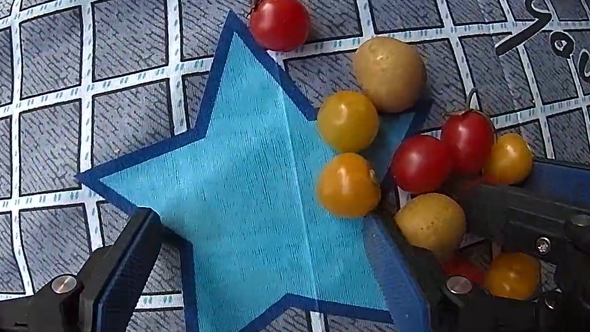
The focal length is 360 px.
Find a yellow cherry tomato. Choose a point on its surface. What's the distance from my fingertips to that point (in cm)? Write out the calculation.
Where the fingertips would meet: pixel (261, 212), depth ≈ 13.1 cm
Yellow cherry tomato: pixel (346, 119), depth ≈ 11.6 cm
Ahead = object depth − fingertip depth = 11.6 − 13.1 = -1.5 cm
Right of the fingertips ≈ 2.8 cm
Down from the fingertips ≈ -3.5 cm
Total distance = √(ahead² + right² + down²) = √((-1.5)² + 2.8² + (-3.5)²) = 4.7 cm
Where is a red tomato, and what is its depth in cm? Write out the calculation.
Pixel: (279, 20)
Edge pixels: (249, 22), (309, 22)
Size in pixels = 309 − 249 = 60 px
True size ≈ 2.2 cm
Depth = focal length × true size ÷ size in pixels = 360 × 2.2 ÷ 60 = 13.2 cm
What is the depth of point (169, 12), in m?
0.145
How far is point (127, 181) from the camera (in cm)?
12.8
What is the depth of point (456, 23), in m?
0.142
